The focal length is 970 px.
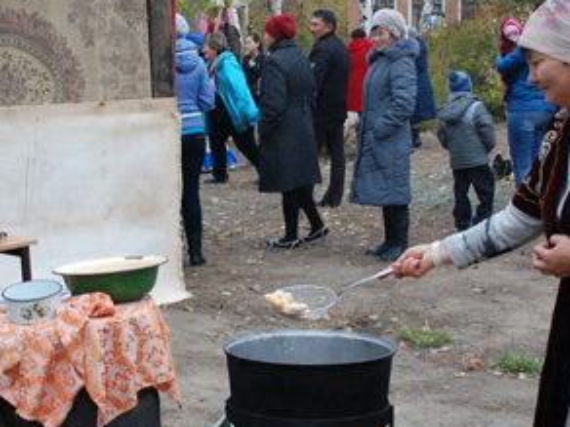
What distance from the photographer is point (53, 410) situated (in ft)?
12.2

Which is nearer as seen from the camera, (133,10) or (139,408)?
(139,408)

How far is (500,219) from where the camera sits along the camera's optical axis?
3.24 m

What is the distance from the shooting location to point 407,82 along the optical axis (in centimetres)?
827

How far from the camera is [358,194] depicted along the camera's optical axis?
851cm

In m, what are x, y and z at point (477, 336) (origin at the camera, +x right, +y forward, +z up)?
(1.26, 6.50, -0.81)

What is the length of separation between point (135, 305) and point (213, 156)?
30.9 ft

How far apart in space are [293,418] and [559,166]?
1091mm

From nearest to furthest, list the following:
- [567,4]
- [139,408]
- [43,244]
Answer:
[567,4] < [139,408] < [43,244]

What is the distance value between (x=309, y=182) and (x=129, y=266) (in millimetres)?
4740

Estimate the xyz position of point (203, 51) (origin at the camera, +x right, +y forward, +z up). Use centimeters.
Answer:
(-101, 1206, 201)

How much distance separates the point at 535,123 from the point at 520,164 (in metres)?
0.48

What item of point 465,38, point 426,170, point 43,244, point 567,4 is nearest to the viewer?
point 567,4

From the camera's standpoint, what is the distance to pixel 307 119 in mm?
8833

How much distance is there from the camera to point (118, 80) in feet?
22.5

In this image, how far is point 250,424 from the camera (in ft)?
10.1

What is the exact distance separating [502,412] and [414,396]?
0.48 meters

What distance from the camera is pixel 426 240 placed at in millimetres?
9404

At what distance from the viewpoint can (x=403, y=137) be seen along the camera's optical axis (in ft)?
27.6

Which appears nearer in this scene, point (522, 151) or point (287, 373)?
point (287, 373)

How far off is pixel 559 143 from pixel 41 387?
2129 millimetres

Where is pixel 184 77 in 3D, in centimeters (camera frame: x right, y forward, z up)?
(-91, 872, 123)
